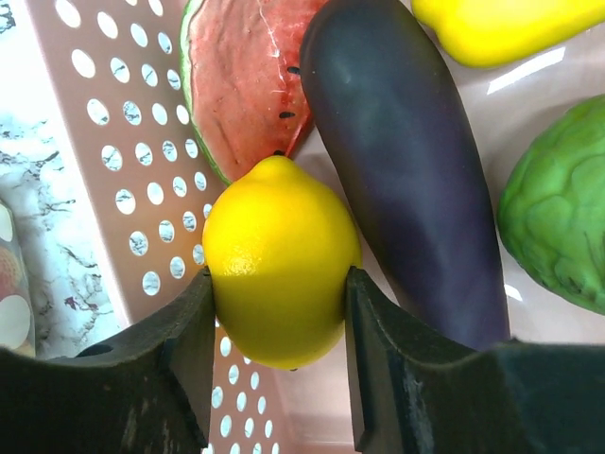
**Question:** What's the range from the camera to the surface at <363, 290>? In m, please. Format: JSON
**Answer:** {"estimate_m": 0.114}

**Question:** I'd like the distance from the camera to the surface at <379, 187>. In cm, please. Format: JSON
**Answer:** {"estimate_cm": 12.8}

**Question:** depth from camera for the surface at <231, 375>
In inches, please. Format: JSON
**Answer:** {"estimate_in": 6.5}

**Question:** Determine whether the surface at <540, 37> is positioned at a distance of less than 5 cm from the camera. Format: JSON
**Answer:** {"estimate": false}

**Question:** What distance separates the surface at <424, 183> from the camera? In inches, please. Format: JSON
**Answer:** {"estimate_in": 4.8}

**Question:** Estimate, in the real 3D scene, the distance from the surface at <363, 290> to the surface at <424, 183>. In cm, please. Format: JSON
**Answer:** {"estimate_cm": 4.2}

